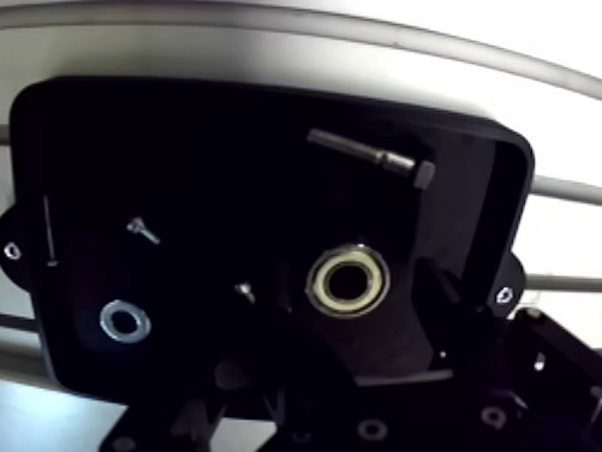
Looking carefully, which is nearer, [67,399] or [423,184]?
[423,184]

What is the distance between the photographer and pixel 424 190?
6.80 inches

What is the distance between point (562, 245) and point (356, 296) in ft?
0.36

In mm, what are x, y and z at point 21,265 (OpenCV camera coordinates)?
(-123, 17, 176)

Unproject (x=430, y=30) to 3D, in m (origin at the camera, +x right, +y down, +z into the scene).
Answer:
(0.049, -0.073, 0.158)

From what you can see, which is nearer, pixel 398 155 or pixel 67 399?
pixel 398 155

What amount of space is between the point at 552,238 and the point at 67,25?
23.2 cm

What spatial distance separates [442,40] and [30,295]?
0.20m

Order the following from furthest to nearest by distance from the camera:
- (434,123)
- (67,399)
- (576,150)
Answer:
(67,399) → (576,150) → (434,123)

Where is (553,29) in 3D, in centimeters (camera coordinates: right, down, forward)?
(10.6, -8.1, 15.8)

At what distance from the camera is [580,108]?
0.17m

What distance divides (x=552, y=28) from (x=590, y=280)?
0.14 meters

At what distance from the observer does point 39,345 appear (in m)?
0.21

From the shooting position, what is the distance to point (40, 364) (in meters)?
0.21

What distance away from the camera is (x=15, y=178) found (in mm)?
151

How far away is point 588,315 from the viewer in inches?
8.85

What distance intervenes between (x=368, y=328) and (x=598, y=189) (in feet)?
0.44

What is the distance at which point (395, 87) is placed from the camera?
0.550 feet

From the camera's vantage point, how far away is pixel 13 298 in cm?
19.6

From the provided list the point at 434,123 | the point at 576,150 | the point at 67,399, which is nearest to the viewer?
the point at 434,123

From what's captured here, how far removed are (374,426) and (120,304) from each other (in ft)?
0.46

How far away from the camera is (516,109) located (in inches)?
6.81
